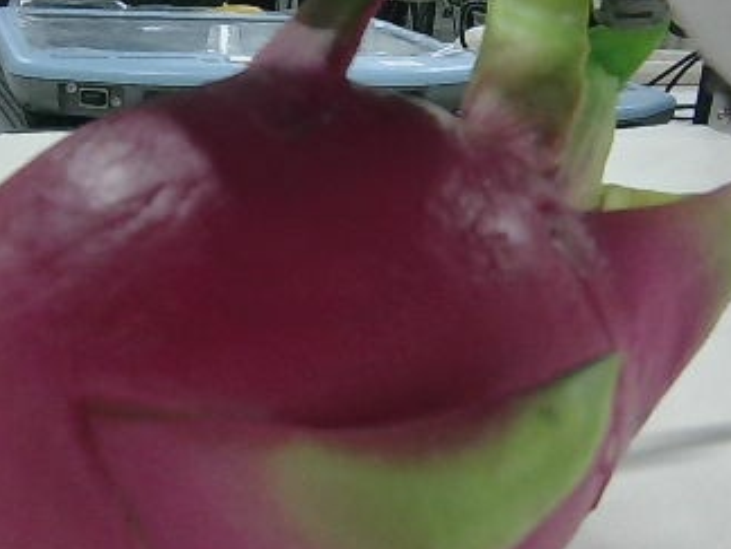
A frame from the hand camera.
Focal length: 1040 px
What's the distance from my viewpoint to the surface at (718,421), in cm?
Answer: roughly 29.5 centimetres
How far is the surface at (276,486) from where the picture was taken, in cm?
Answer: roughly 10.3 centimetres
depth check: the surface at (136,89) vs the surface at (247,369), which is farther
Answer: the surface at (136,89)
From where this photo was taken, how far away is the surface at (217,184), in cm?
Answer: roughly 10.7 centimetres
What depth does the camera see the surface at (511,251) at, in cm?
Answer: roughly 11.6 centimetres
Say how far the surface at (511,251) is from the surface at (276,486). Answer in cm.
Answer: roughly 3.6 centimetres
Camera distance of the surface at (332,107), in cm?
Answer: roughly 11.4 centimetres
